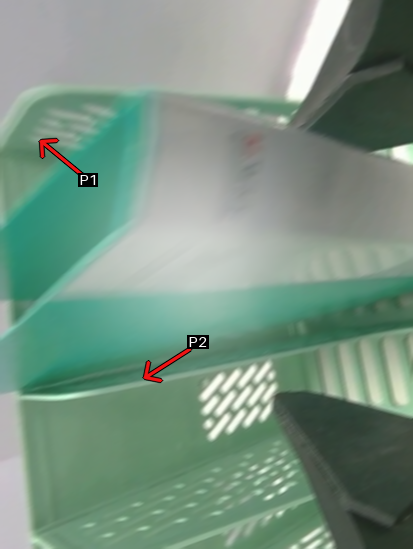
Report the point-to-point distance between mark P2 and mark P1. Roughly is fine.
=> 0.17 m
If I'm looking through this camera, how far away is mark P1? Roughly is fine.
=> 0.30 m
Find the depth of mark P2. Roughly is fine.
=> 0.25 m
